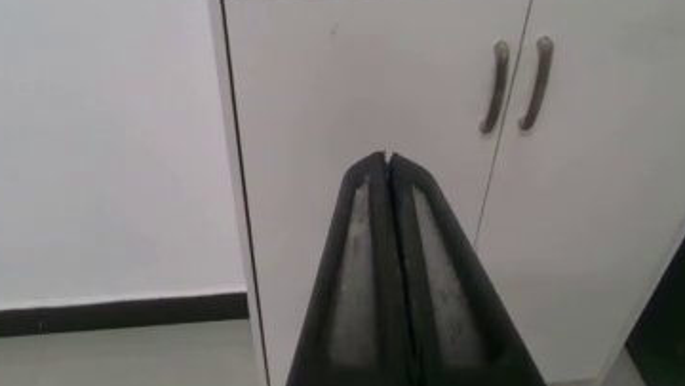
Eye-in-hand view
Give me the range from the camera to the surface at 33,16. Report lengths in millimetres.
740
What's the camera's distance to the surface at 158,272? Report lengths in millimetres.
1060
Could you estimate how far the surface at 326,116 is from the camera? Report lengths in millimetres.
540
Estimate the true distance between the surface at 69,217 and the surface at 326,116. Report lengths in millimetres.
586
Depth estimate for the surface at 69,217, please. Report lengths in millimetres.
952
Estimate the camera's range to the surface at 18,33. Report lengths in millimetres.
751
